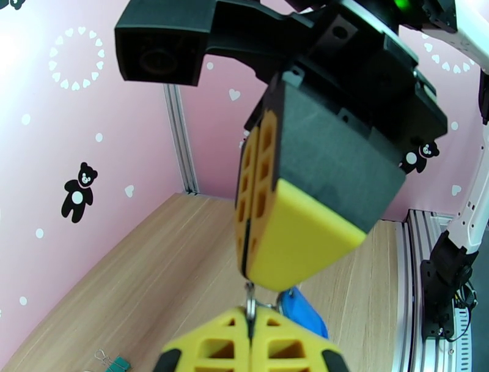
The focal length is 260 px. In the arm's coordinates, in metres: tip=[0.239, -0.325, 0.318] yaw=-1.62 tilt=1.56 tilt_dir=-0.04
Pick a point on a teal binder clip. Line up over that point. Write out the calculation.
Teal binder clip: pixel (120, 361)
Going straight down, the gripper lands at: (257, 317)
Error right in the picture: about -0.262 m
Error up in the picture: about 0.083 m, ignoring height (the point only appears below the landing spot because of the viewpoint)
Picture right, in the arm's axes = (cos(yaw), sin(yaw)) = (cos(-1.62), sin(-1.62)) = (-0.049, -0.999)
Picture up, in the arm's axes = (-sin(yaw), cos(yaw)) = (0.999, -0.049)
Move = error right * picture right + error up * picture up = -0.262 * (-0.049, -0.999) + 0.083 * (0.999, -0.049) = (0.096, 0.258) m
Goal = tip + move = (0.239, -0.325) + (0.096, 0.258) = (0.335, -0.067) m
Length of the move = sqrt(0.096^2 + 0.258^2) = 0.275 m
Already lined up (within 0.02 m)? 0.275 >= 0.02, so no
